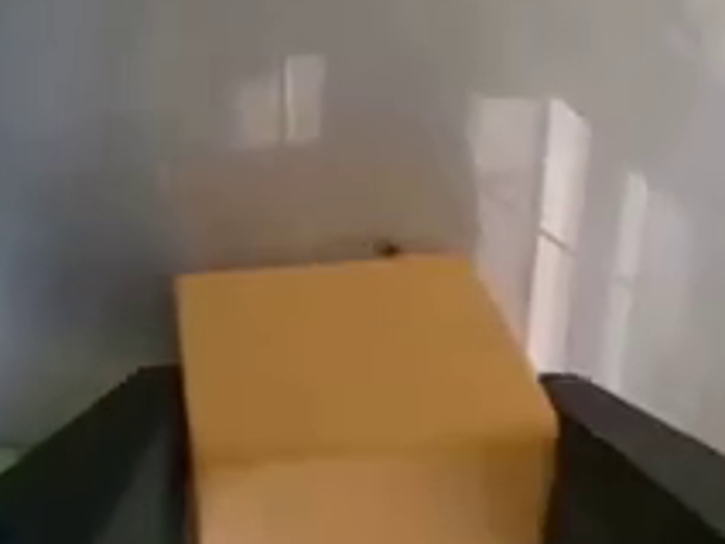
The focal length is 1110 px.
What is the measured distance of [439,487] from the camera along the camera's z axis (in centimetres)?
9.1

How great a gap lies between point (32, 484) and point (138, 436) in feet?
0.037

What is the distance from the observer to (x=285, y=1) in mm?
102

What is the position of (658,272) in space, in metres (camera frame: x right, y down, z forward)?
(0.032, 0.000, 0.124)

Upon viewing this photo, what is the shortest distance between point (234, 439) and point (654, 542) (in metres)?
0.033

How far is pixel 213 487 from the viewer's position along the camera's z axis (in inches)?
3.45

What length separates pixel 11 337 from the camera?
0.373 feet

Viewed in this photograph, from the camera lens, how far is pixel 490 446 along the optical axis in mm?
91

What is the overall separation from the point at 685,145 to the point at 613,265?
0.015 meters

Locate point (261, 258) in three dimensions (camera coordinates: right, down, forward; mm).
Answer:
(-11, -1, 115)

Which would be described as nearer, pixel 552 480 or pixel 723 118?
pixel 552 480

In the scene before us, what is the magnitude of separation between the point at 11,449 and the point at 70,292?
0.021 meters

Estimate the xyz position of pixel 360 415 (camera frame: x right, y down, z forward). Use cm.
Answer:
(0.0, 1.2, 9.2)

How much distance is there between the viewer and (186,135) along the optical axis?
0.348 ft

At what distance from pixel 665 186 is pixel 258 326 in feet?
0.153

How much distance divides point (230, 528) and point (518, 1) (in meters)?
0.055

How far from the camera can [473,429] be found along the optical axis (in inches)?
3.59

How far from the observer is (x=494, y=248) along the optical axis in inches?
4.69

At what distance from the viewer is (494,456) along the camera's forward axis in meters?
0.091
